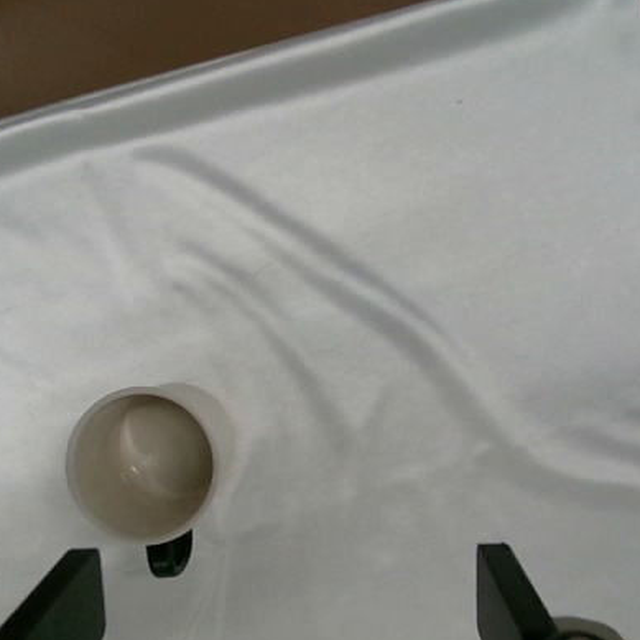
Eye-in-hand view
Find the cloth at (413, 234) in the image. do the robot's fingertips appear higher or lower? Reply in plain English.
In the image, the robot's fingertips appear lower than the cloth at (413, 234).

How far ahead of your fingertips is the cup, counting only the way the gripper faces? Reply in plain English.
I'd say 11.3 in.

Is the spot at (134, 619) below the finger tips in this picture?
Yes.

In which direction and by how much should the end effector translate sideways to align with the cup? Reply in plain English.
Close to 4.7 in to the left.

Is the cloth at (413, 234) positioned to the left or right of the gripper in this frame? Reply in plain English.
Right for the cloth.

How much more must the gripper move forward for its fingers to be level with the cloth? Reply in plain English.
Around 12.3 in to go.

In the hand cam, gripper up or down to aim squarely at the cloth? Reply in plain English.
It's up.

